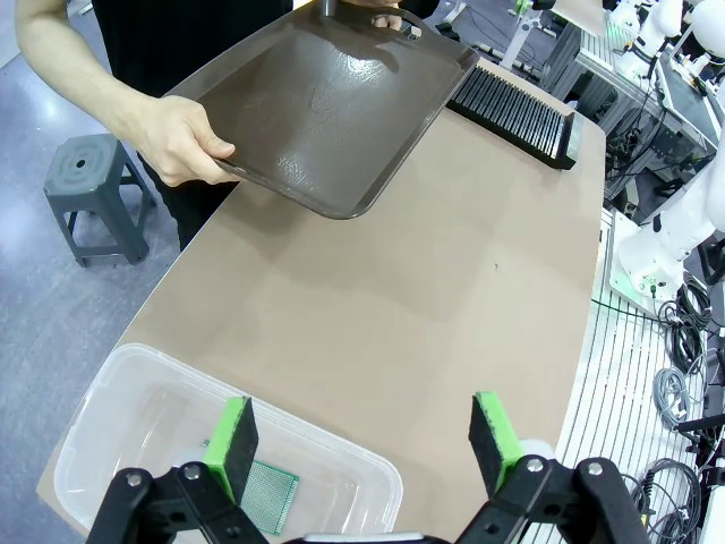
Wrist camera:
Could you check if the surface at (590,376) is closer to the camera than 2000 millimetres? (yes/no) Yes
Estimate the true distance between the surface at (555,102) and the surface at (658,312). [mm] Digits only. 561
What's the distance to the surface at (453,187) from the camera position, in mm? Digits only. 665
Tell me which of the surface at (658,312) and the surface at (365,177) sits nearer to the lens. surface at (365,177)
